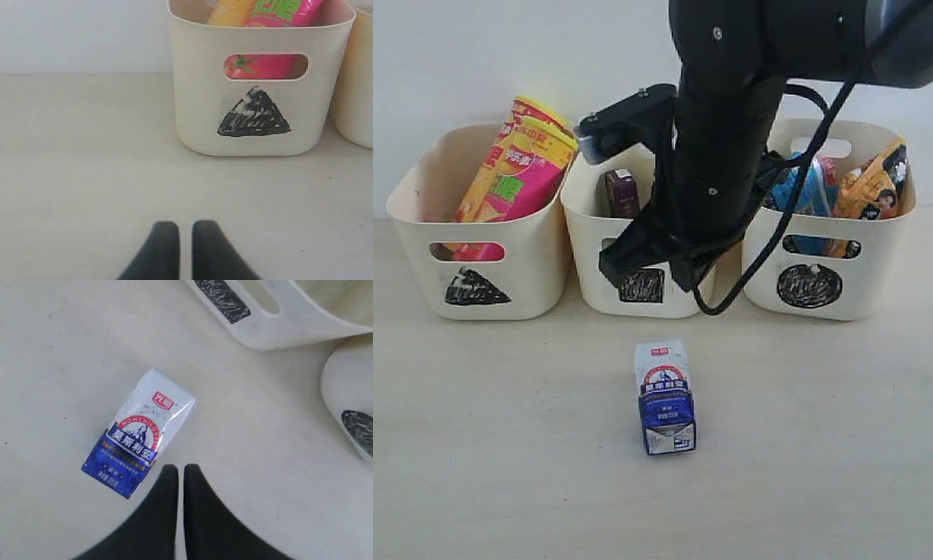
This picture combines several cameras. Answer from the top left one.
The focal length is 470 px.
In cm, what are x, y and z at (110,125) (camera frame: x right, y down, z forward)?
(-8.9, -1.7, 55.3)

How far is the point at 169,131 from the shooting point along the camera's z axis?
0.542 m

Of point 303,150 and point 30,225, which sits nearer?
point 30,225

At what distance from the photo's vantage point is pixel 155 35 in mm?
660

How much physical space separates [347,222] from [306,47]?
15.8 centimetres

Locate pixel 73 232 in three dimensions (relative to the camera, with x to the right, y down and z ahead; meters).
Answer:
(-0.095, 0.078, 0.398)

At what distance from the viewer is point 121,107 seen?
0.591 meters

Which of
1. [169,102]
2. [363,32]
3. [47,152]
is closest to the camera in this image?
[363,32]

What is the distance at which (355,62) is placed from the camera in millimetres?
472

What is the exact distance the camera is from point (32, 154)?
497 millimetres

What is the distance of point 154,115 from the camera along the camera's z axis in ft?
1.888

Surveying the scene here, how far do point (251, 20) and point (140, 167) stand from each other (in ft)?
0.629

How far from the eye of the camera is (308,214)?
423 mm

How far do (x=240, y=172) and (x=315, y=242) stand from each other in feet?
0.368

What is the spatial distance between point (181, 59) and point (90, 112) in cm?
18.4

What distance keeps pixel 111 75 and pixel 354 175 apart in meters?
0.365

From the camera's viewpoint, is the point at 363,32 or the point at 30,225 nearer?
the point at 30,225

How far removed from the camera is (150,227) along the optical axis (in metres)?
0.404

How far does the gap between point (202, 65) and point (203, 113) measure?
0.052m

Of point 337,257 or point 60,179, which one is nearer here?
point 337,257

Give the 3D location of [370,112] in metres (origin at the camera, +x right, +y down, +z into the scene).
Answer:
(0.188, -0.028, 0.485)

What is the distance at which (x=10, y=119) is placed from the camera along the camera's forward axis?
56.0cm

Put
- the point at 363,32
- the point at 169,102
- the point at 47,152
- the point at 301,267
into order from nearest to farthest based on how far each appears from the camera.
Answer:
the point at 301,267
the point at 363,32
the point at 47,152
the point at 169,102
